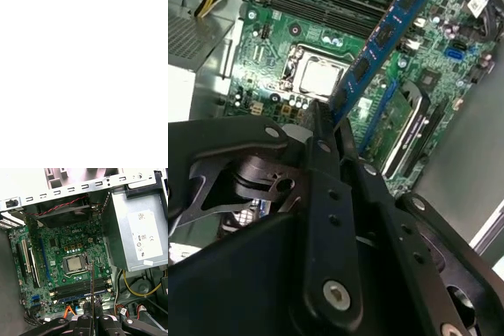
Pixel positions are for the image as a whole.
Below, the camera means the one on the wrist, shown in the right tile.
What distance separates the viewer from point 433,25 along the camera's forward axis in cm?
33.7

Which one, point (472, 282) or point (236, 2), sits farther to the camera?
point (236, 2)

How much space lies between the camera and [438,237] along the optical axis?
0.377 feet

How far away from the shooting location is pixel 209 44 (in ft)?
0.828

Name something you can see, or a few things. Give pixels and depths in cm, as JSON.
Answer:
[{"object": "blue stick", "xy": [384, 27], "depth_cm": 15.6}]

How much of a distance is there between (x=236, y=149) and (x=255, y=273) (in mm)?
42

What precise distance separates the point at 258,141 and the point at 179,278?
0.055m

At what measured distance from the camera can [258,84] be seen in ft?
1.165

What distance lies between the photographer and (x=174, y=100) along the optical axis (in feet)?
0.693

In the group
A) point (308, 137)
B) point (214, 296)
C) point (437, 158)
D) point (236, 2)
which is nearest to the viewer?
point (214, 296)

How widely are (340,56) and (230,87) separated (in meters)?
0.119

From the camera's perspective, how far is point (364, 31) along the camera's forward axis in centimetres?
33.1

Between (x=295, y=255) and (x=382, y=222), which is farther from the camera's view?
(x=382, y=222)

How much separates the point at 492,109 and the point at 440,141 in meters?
0.081

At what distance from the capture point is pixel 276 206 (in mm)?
117

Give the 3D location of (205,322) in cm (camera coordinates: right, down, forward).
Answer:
(-2.2, 2.6, 5.7)

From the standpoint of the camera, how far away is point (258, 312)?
0.064m

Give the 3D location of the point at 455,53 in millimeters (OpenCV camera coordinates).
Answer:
(116, -113, 348)
